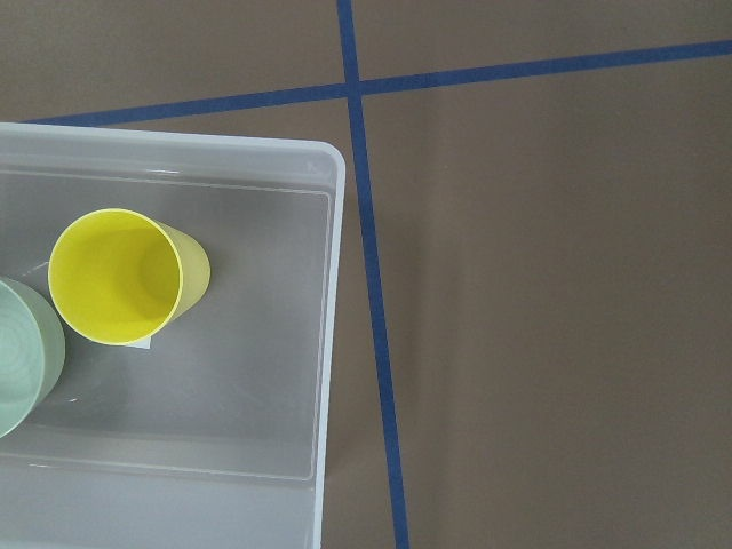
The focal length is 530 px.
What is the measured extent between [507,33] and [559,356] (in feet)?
0.75

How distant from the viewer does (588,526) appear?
38.2 centimetres

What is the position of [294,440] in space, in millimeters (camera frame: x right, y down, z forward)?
(-52, 118, 383)

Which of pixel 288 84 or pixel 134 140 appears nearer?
pixel 134 140

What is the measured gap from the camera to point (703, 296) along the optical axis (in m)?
0.37

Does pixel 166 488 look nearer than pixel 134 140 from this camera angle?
No

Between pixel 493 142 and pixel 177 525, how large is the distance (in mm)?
330

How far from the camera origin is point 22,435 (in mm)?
387

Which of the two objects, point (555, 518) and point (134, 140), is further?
point (555, 518)

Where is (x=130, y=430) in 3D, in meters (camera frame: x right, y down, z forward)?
(-0.171, 0.111, 0.385)

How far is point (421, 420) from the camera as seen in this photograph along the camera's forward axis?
1.250 feet

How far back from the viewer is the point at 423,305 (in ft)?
1.24

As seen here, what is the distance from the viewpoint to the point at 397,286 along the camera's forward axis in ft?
1.24

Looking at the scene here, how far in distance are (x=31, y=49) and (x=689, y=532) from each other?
0.58m

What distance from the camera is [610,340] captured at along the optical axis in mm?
375

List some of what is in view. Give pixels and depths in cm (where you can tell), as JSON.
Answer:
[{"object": "bowl", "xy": [17, 356], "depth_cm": 38.5}, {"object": "cup", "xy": [113, 277], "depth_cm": 34.9}, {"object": "box", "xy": [327, 286]}]

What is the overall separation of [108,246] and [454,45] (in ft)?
0.87

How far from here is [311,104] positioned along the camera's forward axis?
372 mm
